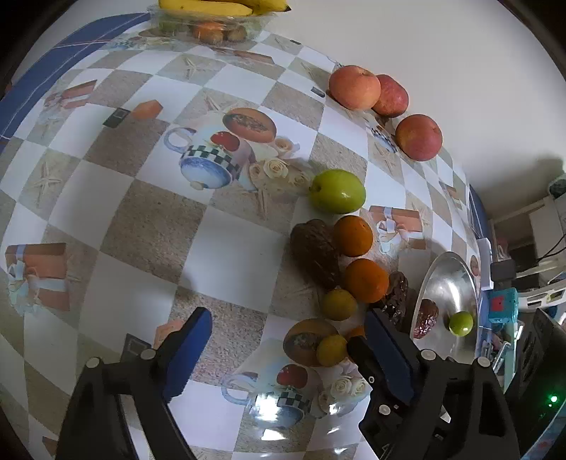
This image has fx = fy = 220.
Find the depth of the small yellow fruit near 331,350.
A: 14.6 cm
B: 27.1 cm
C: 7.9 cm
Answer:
A
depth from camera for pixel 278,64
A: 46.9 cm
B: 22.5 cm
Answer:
B
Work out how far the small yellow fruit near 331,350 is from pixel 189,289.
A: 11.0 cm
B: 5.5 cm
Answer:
A
